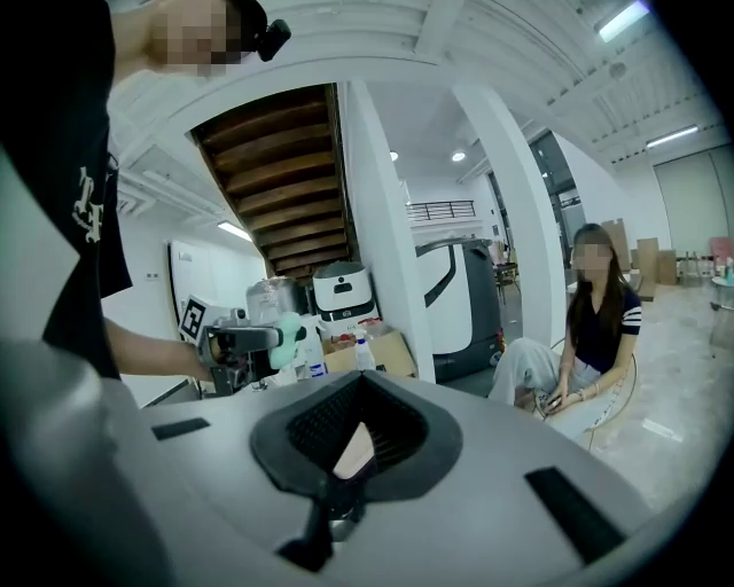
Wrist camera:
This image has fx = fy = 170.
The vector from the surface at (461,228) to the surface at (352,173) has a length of 6.23 metres.
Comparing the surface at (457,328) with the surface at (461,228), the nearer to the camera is the surface at (457,328).
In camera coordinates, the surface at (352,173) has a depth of 1.74 metres.
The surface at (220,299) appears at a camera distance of 2.66 metres.
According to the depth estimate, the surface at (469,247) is 1.14 metres from the camera.
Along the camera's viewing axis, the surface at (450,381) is 1.15 metres out.
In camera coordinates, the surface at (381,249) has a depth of 1.20 metres.
